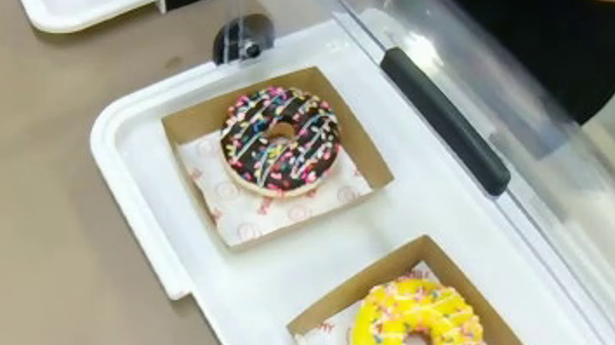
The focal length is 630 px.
### If the yellow donut at (403, 307) and the sprinkled donut at (280, 134) traded places, would the yellow donut at (403, 307) then be on the right or left of the sprinkled donut at (280, 134) in the photo?
[A] left
[B] right
A

### Seen from the camera, is the motion right or left when the hand shifts sideways from where the sprinkled donut at (280, 134) is to where the yellow donut at (403, 307) is?
[A] right
[B] left
A

